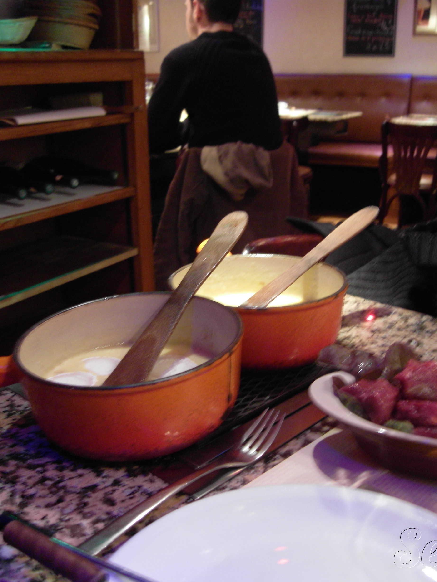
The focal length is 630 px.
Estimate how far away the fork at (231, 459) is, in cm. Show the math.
Opposite edges: (90, 554), (285, 415)
Physical size ≈ 18.5 cm
Apparent size = √((285 − 90)² + (554 − 415)²) = 239 px
Distance = focal length × physical size / apparent size = 630 × 18.5 / 239 = 48.8 cm
